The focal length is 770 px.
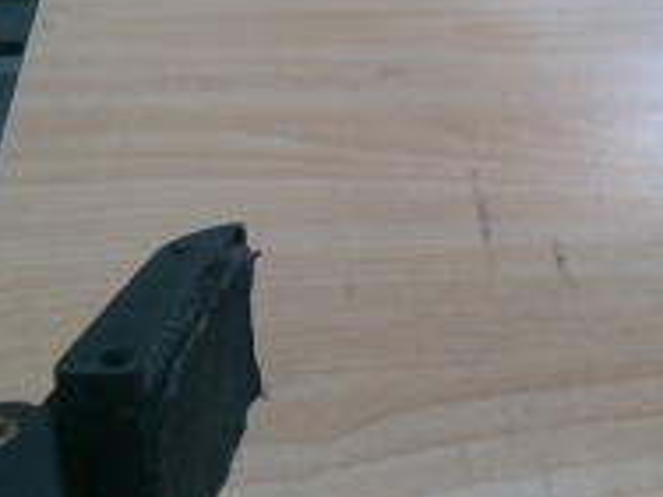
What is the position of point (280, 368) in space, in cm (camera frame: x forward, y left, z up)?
(20.2, 1.3, -3.1)

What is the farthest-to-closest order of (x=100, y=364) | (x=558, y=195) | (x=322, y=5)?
(x=322, y=5), (x=558, y=195), (x=100, y=364)

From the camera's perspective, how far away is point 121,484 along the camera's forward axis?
0.238 ft

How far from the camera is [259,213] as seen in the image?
237 millimetres

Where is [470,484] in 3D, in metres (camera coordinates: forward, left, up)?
(0.182, -0.034, -0.057)

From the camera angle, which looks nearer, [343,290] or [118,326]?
[118,326]

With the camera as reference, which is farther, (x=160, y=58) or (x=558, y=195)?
(x=160, y=58)

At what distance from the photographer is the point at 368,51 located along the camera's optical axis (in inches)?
11.42

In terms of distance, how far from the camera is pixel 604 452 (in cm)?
18.7

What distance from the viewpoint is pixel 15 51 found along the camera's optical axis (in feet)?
4.026

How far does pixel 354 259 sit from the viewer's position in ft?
0.741

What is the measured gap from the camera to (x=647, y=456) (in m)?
0.186

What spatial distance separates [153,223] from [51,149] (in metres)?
0.048

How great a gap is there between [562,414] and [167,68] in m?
0.183

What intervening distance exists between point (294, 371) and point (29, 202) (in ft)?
0.328

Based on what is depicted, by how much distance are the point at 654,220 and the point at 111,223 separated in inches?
6.63

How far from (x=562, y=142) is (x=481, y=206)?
0.045 metres

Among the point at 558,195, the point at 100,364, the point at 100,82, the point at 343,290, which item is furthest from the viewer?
the point at 100,82

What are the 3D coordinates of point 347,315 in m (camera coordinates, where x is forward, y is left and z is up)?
(0.213, -0.005, -0.018)

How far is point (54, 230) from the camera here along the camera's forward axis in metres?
0.231

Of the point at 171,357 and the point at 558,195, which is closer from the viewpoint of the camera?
the point at 171,357

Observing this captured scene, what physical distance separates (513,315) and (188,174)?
111 millimetres

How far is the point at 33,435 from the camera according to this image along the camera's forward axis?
0.225 feet
